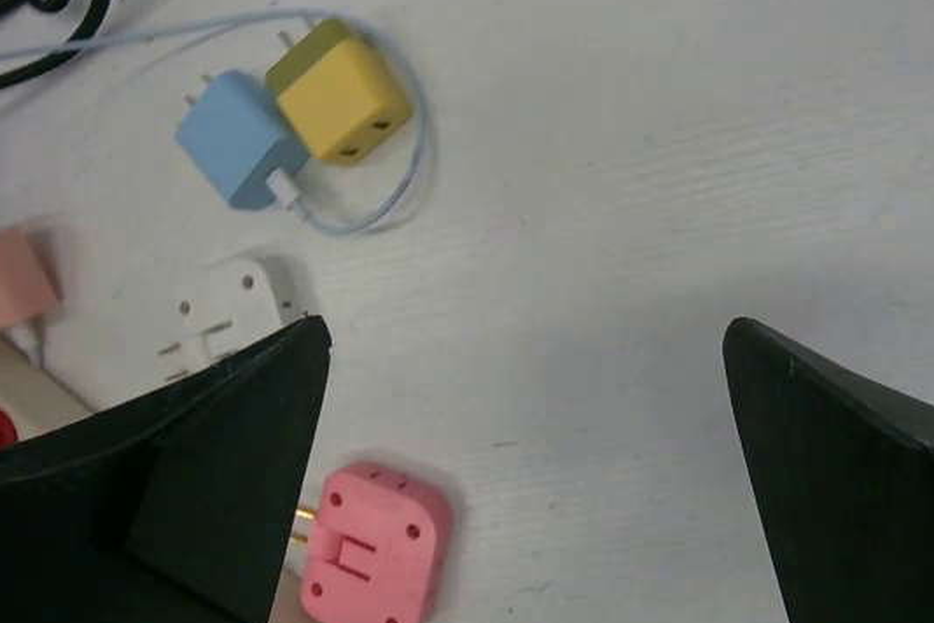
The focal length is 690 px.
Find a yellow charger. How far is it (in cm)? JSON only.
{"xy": [336, 90], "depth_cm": 26.4}
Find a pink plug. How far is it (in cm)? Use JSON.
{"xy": [380, 536], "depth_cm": 27.0}
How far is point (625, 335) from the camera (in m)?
0.258
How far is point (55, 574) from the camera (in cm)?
6.6
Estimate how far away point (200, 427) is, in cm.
9.4
